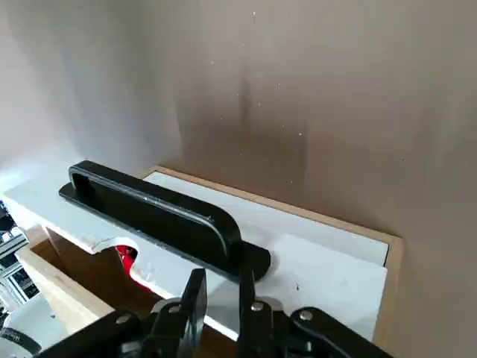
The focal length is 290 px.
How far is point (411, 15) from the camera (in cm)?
19.7
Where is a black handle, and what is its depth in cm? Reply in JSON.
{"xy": [160, 217], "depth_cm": 21.7}
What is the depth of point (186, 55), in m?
0.314
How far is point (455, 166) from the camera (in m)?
0.228
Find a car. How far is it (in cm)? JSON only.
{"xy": [124, 259], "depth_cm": 25.5}
